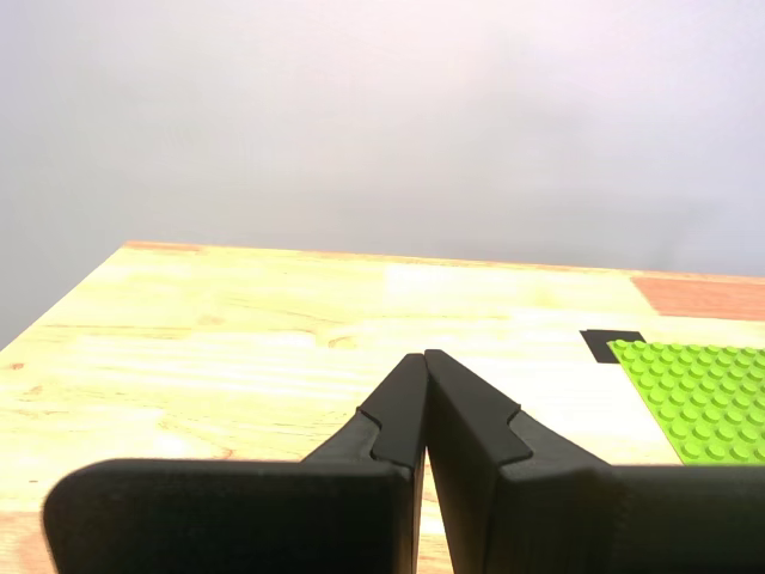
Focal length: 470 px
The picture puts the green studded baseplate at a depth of 34.8 cm.
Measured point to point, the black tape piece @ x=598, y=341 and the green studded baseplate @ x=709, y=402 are 9.1 cm apart.
